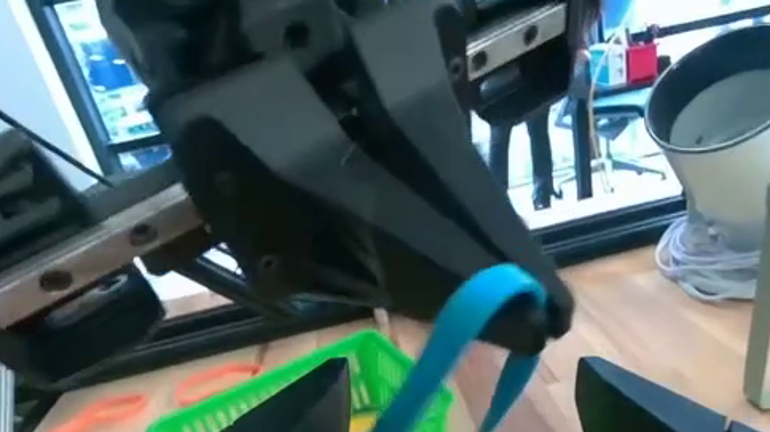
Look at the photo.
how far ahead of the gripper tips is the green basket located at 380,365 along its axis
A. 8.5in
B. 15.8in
A

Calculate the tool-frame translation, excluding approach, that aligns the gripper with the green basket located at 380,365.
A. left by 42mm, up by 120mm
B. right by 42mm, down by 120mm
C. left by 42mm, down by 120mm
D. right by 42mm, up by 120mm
C

